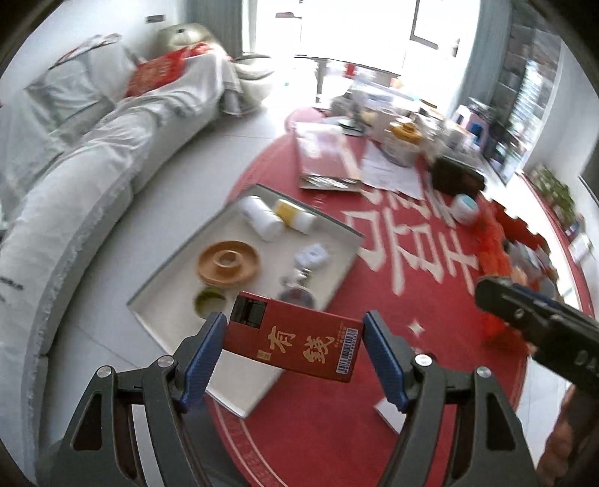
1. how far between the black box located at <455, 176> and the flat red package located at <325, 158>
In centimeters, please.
31.7 cm
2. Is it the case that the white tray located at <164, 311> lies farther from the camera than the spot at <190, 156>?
no
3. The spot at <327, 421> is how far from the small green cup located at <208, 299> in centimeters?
20.2 cm
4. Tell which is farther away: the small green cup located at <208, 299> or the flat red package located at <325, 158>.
the flat red package
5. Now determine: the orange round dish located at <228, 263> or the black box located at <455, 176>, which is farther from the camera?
the black box
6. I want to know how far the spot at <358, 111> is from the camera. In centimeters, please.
59.1 cm
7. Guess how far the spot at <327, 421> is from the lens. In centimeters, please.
21.1 cm
